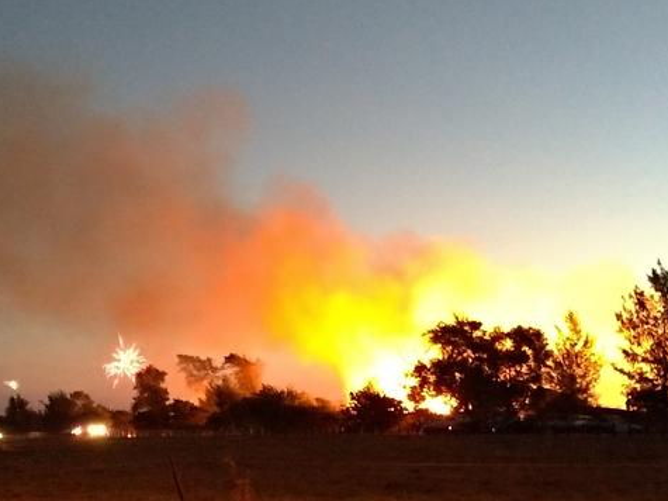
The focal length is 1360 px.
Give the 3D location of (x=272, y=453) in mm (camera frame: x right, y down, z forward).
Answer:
(-2746, 8992, 59846)

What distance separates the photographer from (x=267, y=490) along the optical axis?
3247cm

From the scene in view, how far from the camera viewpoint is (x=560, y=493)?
3144 centimetres

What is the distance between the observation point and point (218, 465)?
48.2 meters

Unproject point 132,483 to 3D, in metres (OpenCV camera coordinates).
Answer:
(-5.26, 6.08, 35.20)

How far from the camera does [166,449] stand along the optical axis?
211 feet

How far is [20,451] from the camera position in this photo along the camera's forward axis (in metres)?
68.1

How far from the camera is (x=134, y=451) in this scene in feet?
213

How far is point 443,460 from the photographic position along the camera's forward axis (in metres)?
51.2

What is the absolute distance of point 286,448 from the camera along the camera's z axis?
223 feet

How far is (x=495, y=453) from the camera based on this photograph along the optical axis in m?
58.3
